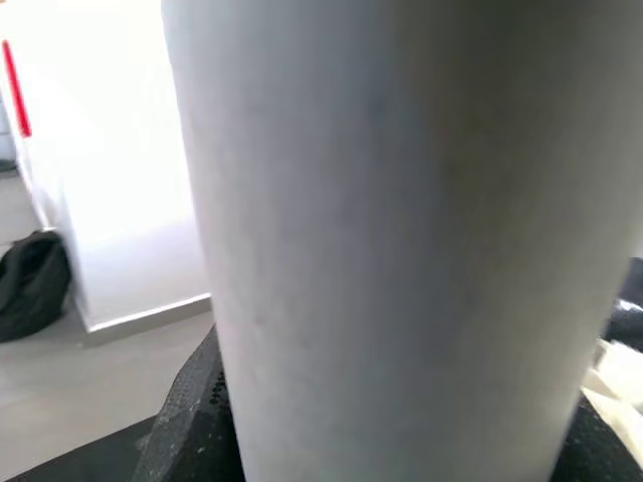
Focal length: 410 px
Checking: how far is point (x=293, y=117) from my camera right now? Round it.
4 cm

From this vantage point, how far off is the leg at pixel (x=402, y=242)? Round it.
5 cm

Find the distance between point (x=366, y=448) and the camera. Round it.
6 cm

